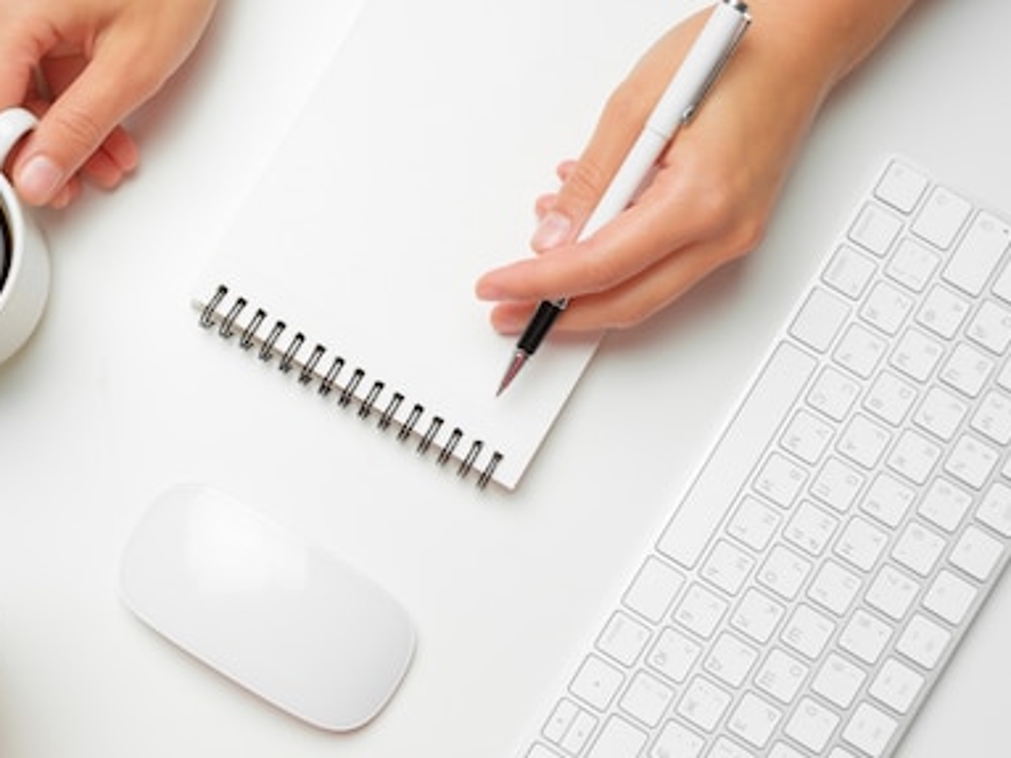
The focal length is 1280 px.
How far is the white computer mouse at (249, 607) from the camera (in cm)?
66.4
